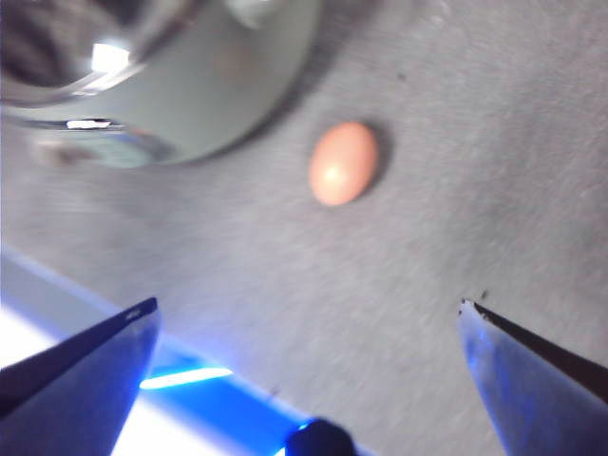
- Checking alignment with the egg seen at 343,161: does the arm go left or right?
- Pretty sure it's right.
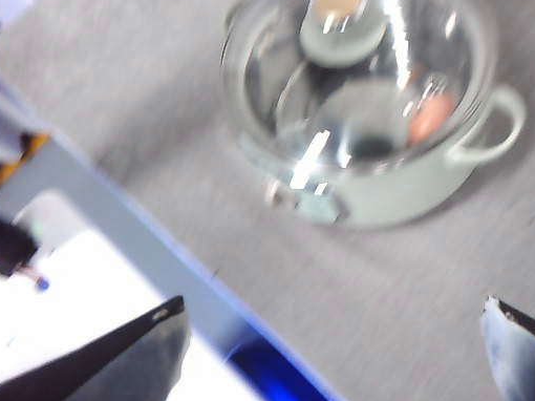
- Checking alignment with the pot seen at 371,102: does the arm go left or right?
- Pretty sure it's right.
